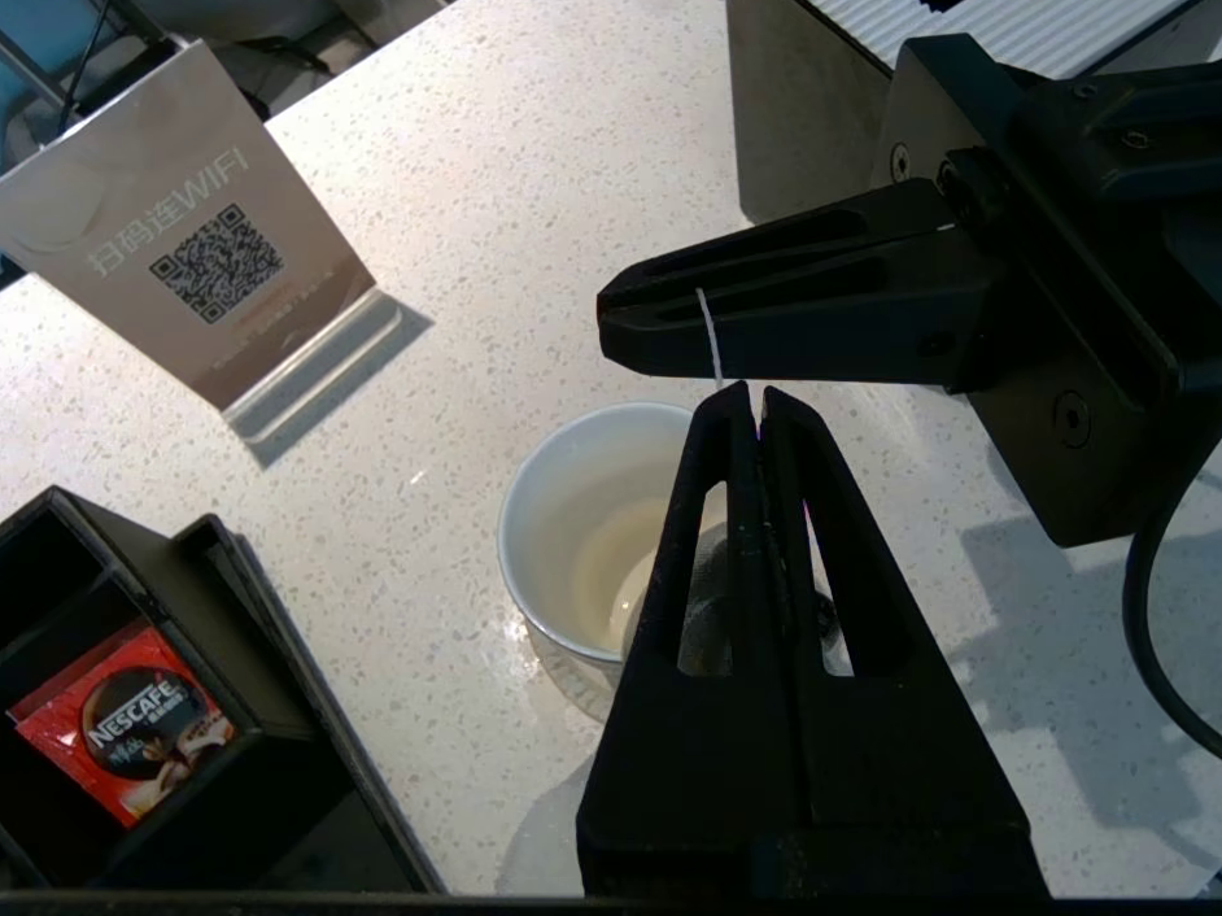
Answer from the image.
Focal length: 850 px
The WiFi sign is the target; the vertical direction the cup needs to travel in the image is up.
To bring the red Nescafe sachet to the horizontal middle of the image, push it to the right.
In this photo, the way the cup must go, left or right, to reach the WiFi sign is left.
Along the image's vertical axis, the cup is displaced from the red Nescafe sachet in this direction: up.
